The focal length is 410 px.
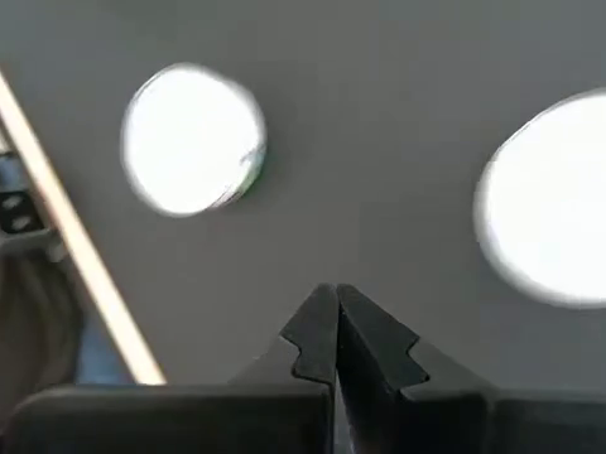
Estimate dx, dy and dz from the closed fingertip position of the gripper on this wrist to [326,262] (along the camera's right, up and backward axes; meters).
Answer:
(0.005, -0.003, -0.147)

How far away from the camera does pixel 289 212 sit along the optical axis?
0.261 meters

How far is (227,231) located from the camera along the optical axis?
0.281 m

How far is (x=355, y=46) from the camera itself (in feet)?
0.759

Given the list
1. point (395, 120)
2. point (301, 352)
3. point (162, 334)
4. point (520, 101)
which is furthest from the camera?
point (162, 334)

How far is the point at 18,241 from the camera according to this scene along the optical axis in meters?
0.312

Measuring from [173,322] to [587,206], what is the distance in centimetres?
27.0

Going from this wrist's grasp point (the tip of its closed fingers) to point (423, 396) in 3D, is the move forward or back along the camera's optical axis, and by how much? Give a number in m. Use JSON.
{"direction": "back", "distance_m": 0.056}

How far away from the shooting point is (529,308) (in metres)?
0.214

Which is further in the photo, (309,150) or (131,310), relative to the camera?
(131,310)

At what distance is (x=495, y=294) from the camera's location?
0.220m

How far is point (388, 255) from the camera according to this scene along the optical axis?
9.44 inches

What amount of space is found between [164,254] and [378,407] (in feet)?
0.867

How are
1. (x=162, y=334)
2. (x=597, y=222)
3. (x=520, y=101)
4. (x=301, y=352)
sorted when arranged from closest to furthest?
(x=301, y=352) < (x=597, y=222) < (x=520, y=101) < (x=162, y=334)

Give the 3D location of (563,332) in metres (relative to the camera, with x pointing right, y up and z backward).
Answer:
(0.134, -0.054, -0.210)

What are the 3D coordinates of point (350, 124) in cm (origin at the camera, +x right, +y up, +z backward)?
(2.7, 6.0, -23.8)

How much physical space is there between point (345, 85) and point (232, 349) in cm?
19.4

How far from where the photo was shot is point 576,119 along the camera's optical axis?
0.168 meters

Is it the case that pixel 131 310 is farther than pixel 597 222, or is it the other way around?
pixel 131 310

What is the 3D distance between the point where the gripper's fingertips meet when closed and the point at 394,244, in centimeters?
13.6

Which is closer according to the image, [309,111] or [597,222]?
[597,222]

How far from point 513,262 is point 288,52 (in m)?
0.171

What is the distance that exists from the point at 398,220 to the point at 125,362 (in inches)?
10.02

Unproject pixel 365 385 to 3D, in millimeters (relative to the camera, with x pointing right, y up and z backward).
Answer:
(11, -29, -74)

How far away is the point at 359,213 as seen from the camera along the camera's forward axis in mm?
243

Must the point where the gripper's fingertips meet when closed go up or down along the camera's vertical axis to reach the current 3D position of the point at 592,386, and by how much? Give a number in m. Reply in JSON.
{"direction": "down", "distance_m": 0.062}

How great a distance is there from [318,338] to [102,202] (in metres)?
0.300
